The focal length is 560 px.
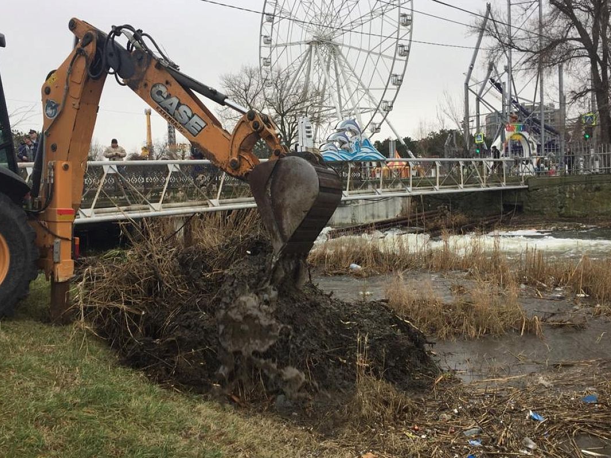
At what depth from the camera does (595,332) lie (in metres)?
6.99

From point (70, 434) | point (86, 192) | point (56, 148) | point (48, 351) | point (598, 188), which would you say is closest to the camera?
point (70, 434)

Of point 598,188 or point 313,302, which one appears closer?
point 313,302

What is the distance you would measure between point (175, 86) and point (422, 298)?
4.34m

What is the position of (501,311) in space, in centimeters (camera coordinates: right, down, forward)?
(251, 106, 718)

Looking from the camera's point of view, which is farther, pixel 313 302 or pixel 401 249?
pixel 401 249

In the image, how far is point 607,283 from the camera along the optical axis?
877cm

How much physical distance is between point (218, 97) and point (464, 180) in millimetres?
20444

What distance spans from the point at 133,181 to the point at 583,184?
63.2 feet

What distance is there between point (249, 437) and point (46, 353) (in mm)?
1944

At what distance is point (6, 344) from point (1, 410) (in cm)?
130

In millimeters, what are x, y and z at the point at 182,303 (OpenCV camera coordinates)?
(-1206, 732, 5483)

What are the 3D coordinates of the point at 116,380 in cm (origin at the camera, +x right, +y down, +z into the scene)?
(-143, 115, 425)

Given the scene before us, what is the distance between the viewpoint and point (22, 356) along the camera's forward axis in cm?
422

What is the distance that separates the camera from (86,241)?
36.8 ft

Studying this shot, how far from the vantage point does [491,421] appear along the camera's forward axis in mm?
4127

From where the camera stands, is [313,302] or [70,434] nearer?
[70,434]

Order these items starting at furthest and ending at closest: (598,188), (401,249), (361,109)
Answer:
(361,109) → (598,188) → (401,249)

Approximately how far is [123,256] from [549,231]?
17456 mm

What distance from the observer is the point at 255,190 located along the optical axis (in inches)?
179

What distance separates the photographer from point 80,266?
625 cm

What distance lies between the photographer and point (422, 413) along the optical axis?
4.34 m

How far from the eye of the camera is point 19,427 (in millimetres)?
3118
